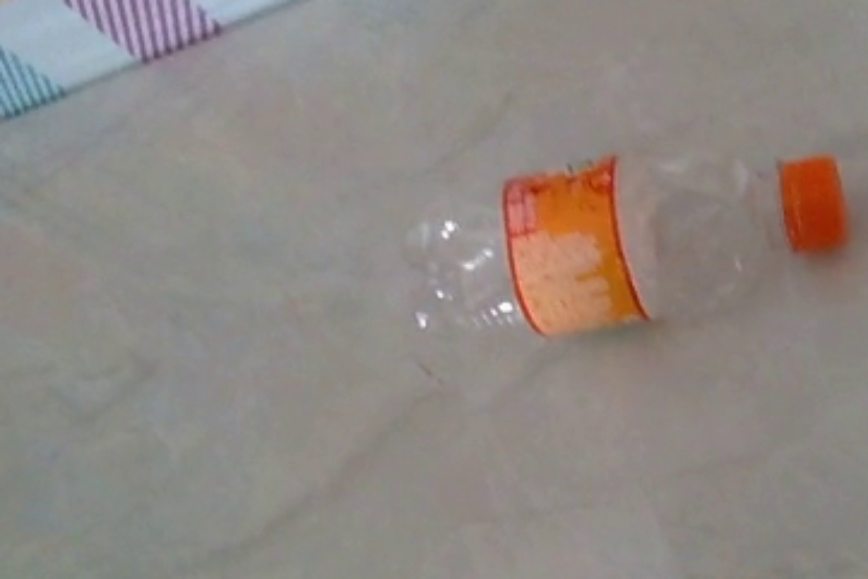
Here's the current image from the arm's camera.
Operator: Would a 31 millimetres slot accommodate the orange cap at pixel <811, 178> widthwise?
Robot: yes
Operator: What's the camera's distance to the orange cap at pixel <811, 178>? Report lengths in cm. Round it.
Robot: 30 centimetres
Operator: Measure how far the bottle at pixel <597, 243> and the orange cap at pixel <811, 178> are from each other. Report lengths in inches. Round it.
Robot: 3 inches
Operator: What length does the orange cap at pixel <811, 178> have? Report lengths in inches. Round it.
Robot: 1 inch
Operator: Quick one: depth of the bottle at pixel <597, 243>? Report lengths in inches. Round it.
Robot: 12 inches
